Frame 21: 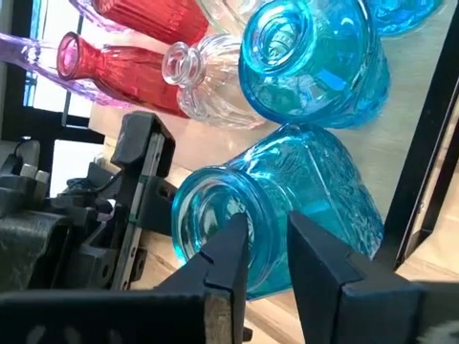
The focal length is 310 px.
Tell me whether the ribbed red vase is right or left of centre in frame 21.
Left
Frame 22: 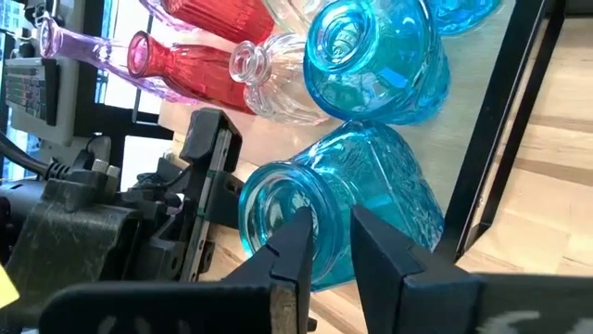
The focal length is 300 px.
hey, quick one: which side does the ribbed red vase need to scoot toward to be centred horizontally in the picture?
Right
